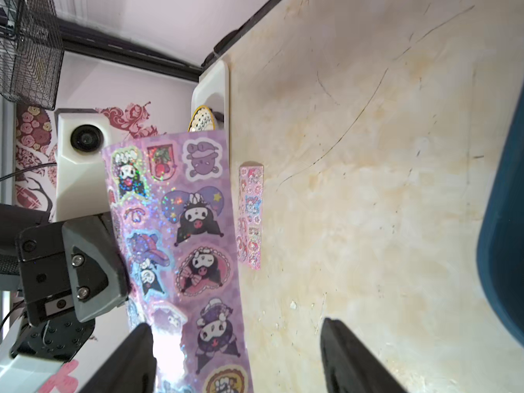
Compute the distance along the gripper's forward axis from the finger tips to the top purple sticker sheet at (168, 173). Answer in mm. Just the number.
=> 48
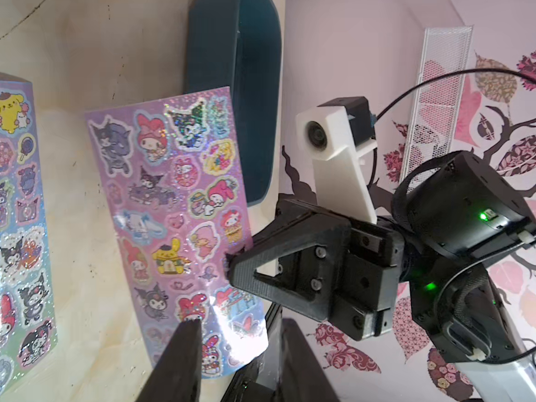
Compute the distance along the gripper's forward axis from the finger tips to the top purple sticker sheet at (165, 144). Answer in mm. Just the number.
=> 81
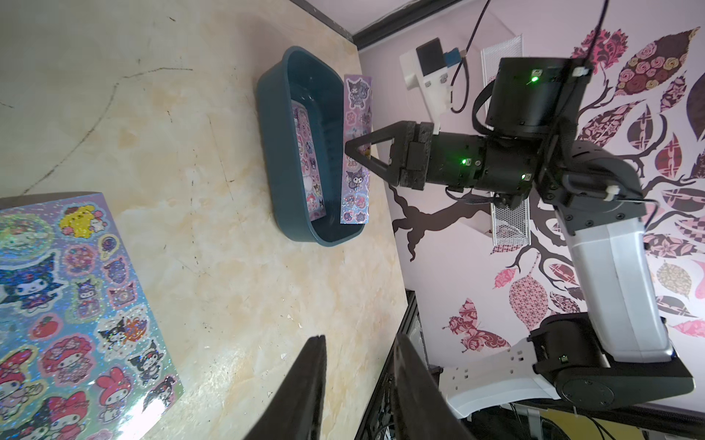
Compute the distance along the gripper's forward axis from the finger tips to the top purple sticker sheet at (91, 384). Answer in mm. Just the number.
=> 36
